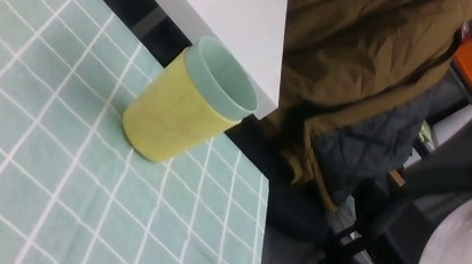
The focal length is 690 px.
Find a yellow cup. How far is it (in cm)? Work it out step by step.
Location: (185, 104)
Endpoints: (127, 139), (241, 67)
Apparent size = √((241 − 127)² + (139 − 67)²) = 135 px
Real size ≈ 11.7 cm
Distance from the camera = focal length × real size ÷ apparent size = 690 × 11.7 ÷ 135 = 59.8 cm
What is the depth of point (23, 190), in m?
0.448
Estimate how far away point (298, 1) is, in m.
1.751
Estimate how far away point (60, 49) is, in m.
0.580
